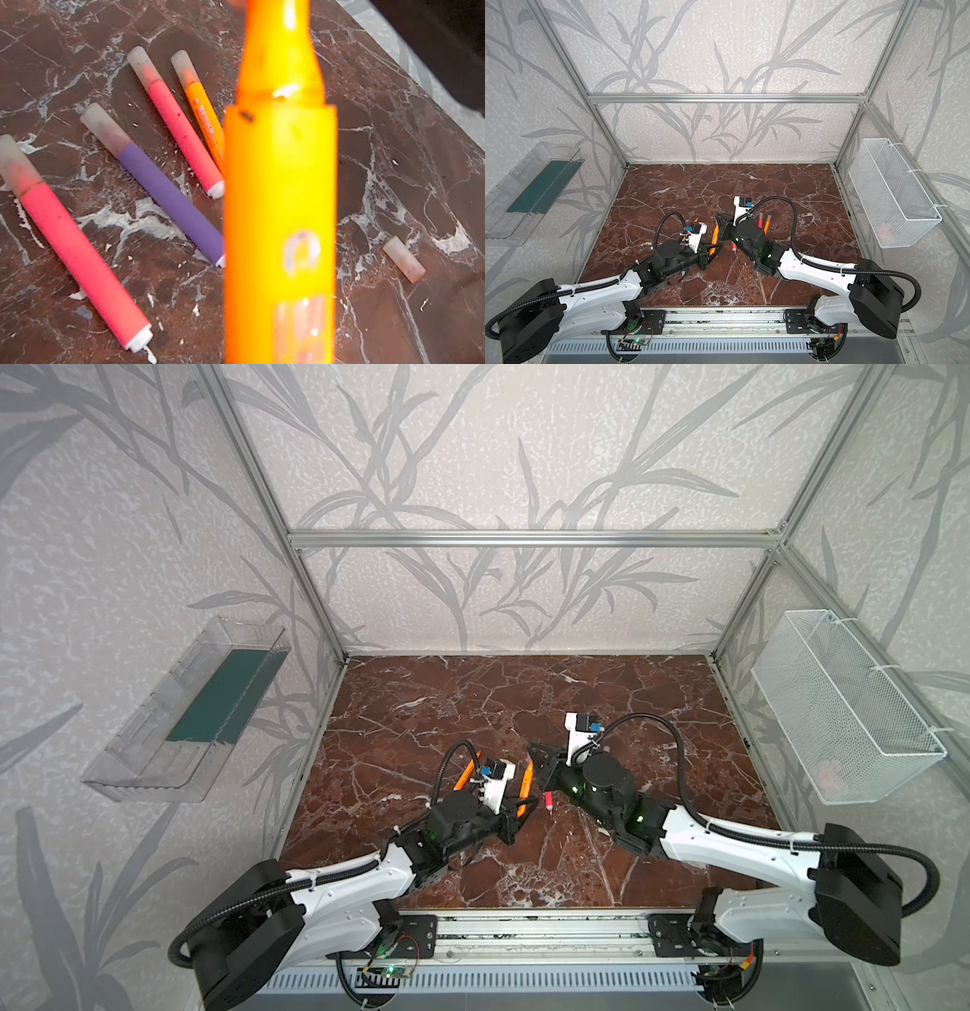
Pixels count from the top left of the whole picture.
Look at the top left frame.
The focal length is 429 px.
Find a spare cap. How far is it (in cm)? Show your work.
Pixel: (404, 259)
Edge pixels: (389, 241), (420, 278)
Size in pixels = sqrt((420 - 389)**2 + (278 - 241)**2) = 48 px
True size ~ 3.8 cm
Distance = focal length * true size / size in pixels = 429 * 3.8 / 48 = 34.0 cm
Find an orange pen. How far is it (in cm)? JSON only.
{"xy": [279, 220], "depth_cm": 5.2}
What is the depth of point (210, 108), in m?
0.34
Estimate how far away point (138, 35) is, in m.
0.37
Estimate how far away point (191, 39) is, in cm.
41.1
